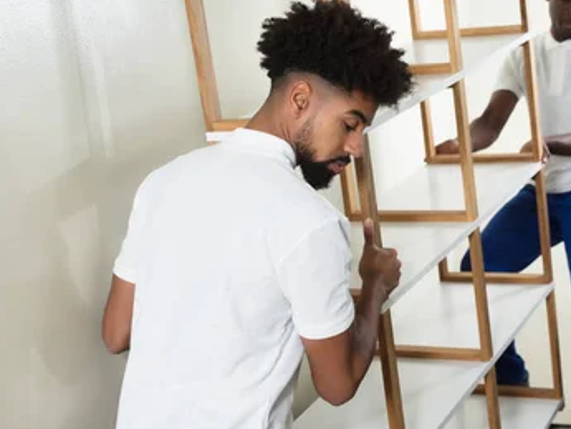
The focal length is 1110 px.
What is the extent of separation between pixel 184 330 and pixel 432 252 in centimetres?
93

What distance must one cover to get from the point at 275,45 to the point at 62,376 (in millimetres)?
802

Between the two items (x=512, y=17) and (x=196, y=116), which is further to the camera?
(x=512, y=17)

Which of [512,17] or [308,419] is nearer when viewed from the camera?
[308,419]

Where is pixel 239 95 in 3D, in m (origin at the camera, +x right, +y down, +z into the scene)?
(-0.12, -0.31, 2.91)

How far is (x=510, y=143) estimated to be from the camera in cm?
545

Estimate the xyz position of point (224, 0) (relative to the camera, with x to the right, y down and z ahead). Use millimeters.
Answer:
(-156, -545, 2856)

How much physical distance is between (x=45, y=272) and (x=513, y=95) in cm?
206

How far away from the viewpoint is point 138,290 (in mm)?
1929

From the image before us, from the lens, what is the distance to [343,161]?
6.69 ft

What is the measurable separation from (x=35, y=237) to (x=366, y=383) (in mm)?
1136

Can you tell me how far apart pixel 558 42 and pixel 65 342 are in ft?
7.30

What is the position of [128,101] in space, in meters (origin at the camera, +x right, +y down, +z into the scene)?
(-0.34, -0.24, 2.43)

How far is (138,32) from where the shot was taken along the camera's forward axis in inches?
96.7

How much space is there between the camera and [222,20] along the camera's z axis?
2.85m

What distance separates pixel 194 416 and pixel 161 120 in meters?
0.89

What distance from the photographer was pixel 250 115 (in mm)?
2971

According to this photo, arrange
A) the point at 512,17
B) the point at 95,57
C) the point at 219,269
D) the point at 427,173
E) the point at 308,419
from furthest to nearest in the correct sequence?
the point at 512,17
the point at 427,173
the point at 308,419
the point at 95,57
the point at 219,269

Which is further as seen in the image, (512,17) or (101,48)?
(512,17)

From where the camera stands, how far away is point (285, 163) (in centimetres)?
192

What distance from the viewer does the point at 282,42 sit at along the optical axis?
198 cm

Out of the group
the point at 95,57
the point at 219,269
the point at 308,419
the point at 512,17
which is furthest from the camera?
the point at 512,17

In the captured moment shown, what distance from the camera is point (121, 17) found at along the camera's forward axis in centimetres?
240
